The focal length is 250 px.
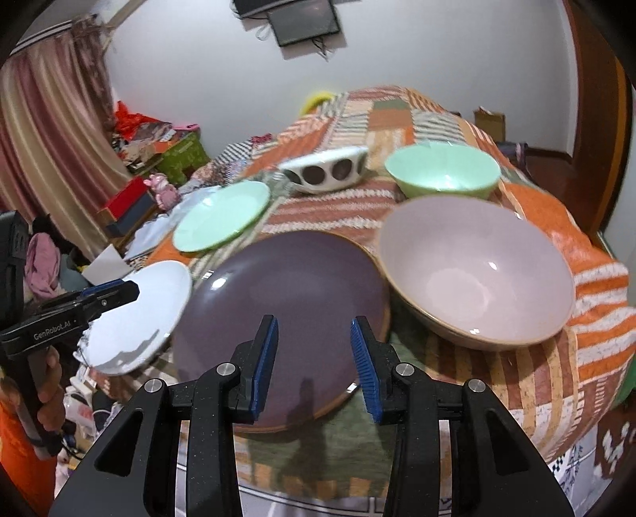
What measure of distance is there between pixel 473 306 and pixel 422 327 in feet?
0.16

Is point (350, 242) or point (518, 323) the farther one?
point (350, 242)

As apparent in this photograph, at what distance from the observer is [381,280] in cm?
17.7

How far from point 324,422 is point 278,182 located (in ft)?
1.30

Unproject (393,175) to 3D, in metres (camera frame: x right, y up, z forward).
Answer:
(0.092, 0.099, 0.250)

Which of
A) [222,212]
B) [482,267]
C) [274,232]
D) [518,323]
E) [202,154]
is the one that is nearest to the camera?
[518,323]

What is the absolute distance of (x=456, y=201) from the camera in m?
0.19

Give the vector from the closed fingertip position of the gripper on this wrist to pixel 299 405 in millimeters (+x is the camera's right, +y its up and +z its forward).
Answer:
(-8, -51, 5)

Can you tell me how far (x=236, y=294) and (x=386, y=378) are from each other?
7.27 inches

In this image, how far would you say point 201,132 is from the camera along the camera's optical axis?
1.63 meters

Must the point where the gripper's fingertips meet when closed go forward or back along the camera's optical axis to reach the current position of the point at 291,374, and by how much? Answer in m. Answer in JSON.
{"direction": "forward", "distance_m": 0.028}

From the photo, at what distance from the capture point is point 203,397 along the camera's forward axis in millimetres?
61

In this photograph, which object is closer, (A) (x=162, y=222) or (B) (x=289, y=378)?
(B) (x=289, y=378)

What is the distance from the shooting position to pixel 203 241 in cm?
35.2

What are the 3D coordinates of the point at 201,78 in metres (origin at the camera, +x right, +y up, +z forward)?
(-0.798, 1.360, 1.285)

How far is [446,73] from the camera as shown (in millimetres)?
1041

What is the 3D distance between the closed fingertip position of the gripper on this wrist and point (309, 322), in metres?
0.06

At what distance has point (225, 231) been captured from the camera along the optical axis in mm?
359

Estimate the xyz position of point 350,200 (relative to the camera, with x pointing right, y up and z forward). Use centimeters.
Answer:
(5.1, 8.0, 30.2)

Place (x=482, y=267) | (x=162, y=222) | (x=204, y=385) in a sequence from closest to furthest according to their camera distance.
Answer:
(x=204, y=385) < (x=482, y=267) < (x=162, y=222)

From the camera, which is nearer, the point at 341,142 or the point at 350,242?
the point at 350,242

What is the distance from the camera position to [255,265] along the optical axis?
24.5 cm

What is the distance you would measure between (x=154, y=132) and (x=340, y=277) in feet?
7.16

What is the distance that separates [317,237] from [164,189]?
109.9cm

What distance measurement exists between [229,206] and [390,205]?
0.28 meters

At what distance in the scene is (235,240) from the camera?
1.062 ft

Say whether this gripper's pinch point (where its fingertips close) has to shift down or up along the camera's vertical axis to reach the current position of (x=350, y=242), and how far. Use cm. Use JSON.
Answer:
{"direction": "up", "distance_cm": 5.6}
